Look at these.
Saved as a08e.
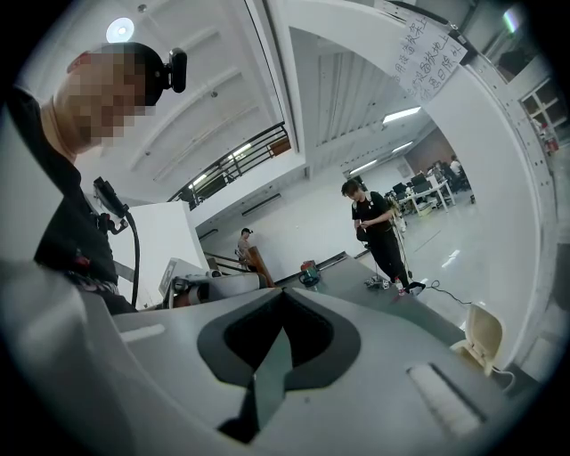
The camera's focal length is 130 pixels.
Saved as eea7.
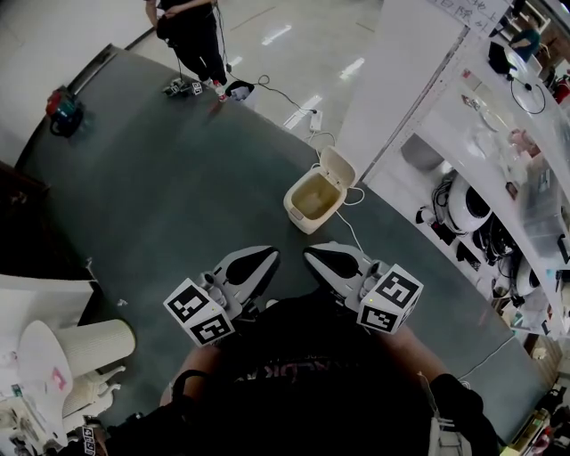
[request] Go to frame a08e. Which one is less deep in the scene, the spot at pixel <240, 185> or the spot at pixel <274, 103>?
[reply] spot at pixel <240, 185>
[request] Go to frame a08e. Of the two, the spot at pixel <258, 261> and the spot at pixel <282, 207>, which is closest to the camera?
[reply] spot at pixel <258, 261>
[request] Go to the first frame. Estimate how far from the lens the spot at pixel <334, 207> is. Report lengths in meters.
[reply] 3.81
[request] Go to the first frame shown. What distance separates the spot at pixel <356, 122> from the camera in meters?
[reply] 2.30
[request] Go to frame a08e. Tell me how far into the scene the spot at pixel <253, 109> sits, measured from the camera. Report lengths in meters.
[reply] 3.96
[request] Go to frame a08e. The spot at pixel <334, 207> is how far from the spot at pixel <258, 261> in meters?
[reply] 2.61
